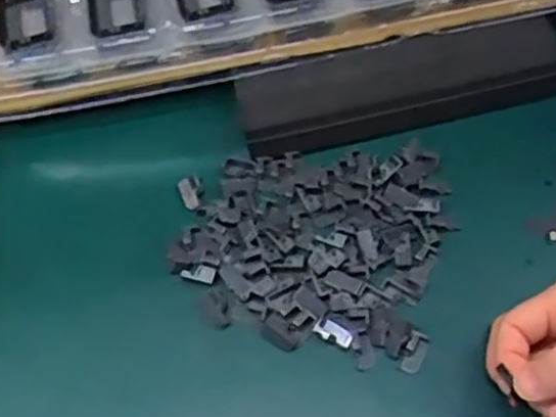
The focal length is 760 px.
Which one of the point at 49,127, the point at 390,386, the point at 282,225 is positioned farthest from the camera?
the point at 49,127

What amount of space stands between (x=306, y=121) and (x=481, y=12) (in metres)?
0.143

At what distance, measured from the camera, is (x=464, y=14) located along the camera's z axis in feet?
1.634

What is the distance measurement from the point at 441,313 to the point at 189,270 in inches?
6.04

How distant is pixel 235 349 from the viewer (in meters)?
0.450

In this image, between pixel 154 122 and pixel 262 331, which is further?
pixel 154 122

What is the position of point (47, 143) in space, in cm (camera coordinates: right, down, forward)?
(-15.3, -4.4, 52.5)

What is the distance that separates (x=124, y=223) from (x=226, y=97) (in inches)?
4.18

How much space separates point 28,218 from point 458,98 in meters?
0.287

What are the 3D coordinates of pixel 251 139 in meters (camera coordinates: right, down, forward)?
(-0.016, -0.044, 0.488)

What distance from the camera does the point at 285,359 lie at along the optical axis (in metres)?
0.444

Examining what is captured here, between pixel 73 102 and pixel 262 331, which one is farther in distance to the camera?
pixel 73 102

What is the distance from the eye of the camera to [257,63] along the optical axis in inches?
19.80

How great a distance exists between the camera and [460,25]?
1.655ft

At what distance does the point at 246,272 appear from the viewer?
46.2 cm

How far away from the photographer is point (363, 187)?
1.569ft

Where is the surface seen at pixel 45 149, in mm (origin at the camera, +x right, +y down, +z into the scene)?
(-154, -40, 524)

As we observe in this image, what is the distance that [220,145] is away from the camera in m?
0.508

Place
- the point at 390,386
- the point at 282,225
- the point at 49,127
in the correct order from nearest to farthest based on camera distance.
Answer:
1. the point at 390,386
2. the point at 282,225
3. the point at 49,127

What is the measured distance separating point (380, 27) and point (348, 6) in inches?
1.02

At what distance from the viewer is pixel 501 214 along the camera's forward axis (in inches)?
18.19

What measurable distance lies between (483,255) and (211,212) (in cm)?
17.2

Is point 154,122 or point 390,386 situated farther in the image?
point 154,122
